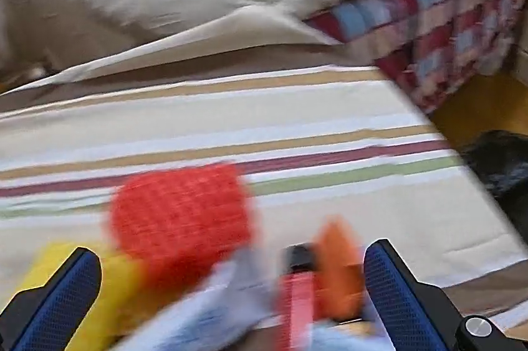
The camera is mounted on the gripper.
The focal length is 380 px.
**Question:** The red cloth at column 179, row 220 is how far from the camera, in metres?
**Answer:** 0.178m

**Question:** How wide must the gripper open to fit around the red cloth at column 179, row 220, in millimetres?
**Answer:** 69mm

